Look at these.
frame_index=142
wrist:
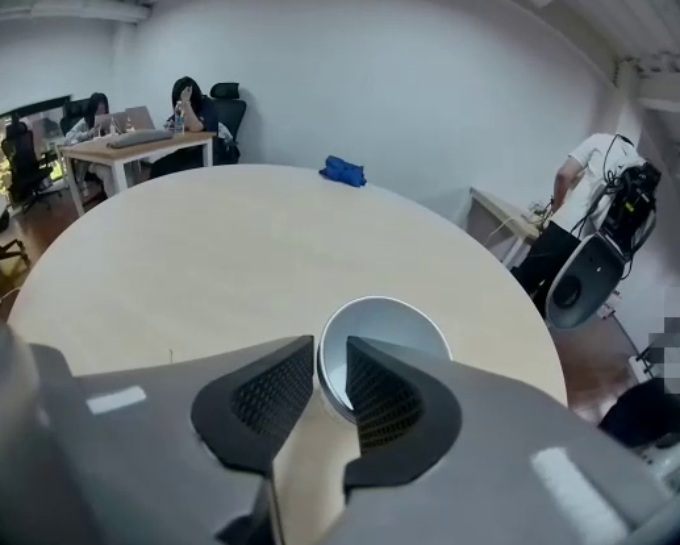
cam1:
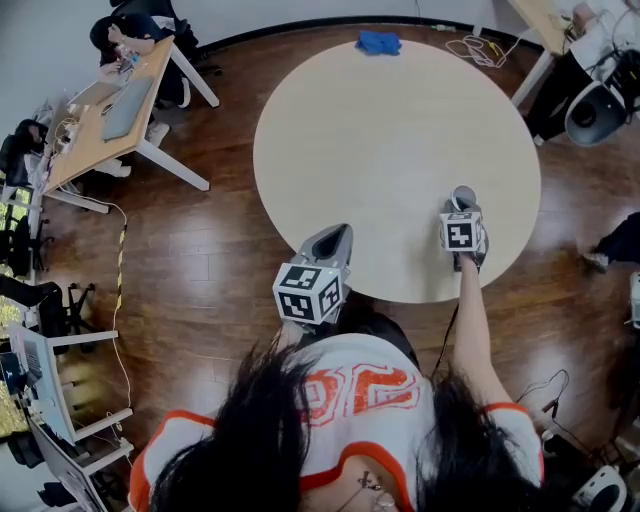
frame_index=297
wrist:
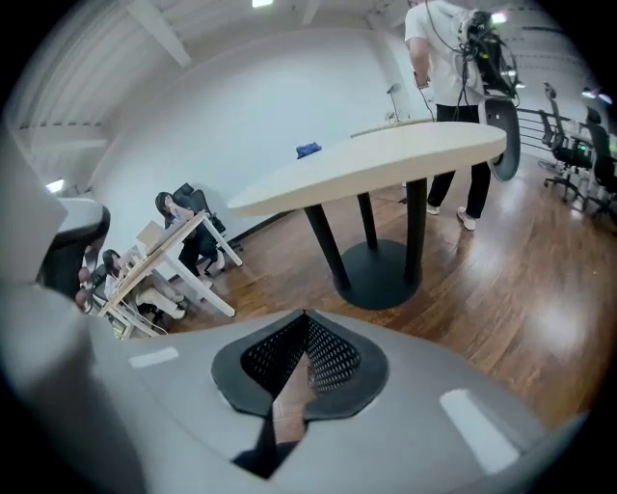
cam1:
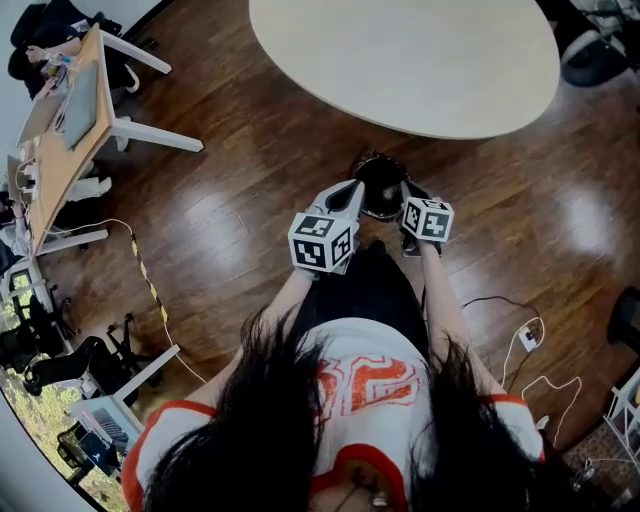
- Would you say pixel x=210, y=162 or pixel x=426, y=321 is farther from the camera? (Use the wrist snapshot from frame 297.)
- Pixel x=210, y=162.
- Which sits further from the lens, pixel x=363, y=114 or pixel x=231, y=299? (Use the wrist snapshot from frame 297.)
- Pixel x=363, y=114.
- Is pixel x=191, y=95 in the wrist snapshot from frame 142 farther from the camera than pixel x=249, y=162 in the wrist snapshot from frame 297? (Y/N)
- N.
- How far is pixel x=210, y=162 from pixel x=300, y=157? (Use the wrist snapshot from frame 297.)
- 1483mm.
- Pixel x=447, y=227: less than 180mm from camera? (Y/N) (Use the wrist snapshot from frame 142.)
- N.
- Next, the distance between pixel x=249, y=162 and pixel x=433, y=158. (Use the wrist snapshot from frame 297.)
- 2034mm.
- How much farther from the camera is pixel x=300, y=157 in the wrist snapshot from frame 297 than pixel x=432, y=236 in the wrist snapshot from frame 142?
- 461mm.
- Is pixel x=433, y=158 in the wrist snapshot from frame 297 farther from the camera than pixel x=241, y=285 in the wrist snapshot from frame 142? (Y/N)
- N.
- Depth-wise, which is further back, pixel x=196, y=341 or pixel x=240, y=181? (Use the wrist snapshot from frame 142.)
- Pixel x=240, y=181.
